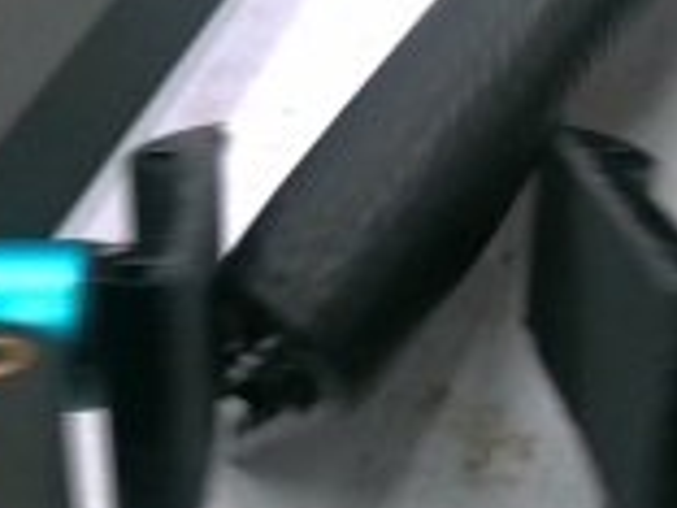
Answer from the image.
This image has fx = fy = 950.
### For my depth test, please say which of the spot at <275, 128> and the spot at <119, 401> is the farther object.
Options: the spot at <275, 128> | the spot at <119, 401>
the spot at <275, 128>

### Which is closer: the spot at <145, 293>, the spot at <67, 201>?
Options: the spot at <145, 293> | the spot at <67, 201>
the spot at <145, 293>

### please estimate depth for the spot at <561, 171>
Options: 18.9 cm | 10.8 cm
10.8 cm

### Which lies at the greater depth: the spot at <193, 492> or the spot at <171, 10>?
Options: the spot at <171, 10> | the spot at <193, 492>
the spot at <171, 10>

